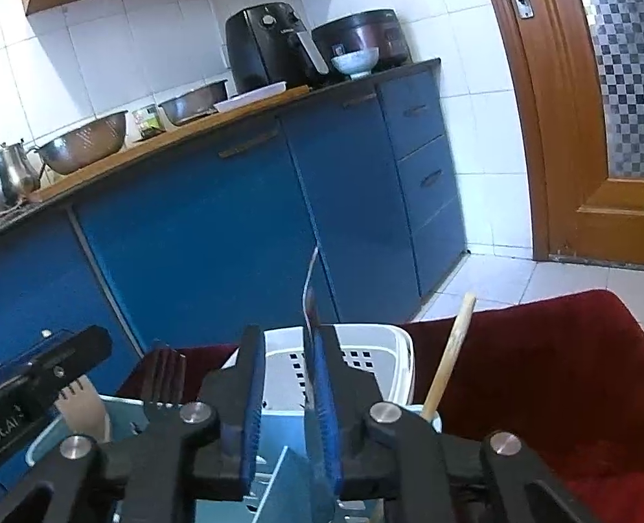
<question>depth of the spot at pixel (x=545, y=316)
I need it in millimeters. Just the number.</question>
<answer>348</answer>
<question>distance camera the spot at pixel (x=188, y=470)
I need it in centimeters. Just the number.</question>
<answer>6.4</answer>
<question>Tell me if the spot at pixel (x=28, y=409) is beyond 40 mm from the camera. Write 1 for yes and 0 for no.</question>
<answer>1</answer>
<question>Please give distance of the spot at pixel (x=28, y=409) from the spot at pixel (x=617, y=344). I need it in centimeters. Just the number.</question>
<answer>40.7</answer>
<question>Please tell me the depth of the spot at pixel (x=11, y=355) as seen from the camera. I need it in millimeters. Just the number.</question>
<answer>475</answer>
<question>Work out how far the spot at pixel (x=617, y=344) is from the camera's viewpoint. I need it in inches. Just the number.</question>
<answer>11.0</answer>
